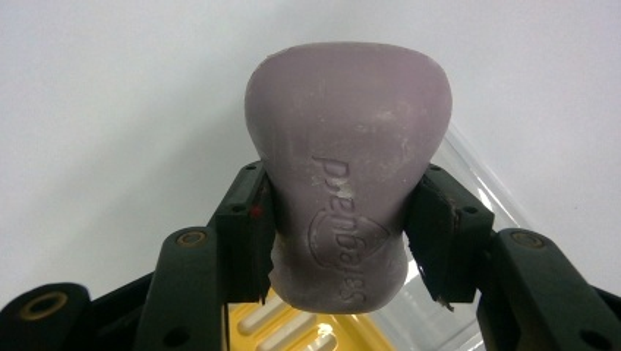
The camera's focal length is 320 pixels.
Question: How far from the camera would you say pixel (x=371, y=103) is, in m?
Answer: About 0.068 m.

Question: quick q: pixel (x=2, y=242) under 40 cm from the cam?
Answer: yes

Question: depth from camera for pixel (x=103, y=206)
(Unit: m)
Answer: It's 0.203 m away.

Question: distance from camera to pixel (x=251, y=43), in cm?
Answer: That's 19.3 cm.

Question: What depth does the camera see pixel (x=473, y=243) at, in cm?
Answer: It's 7.2 cm away.

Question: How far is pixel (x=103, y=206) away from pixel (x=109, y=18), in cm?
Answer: That's roughly 12.1 cm.

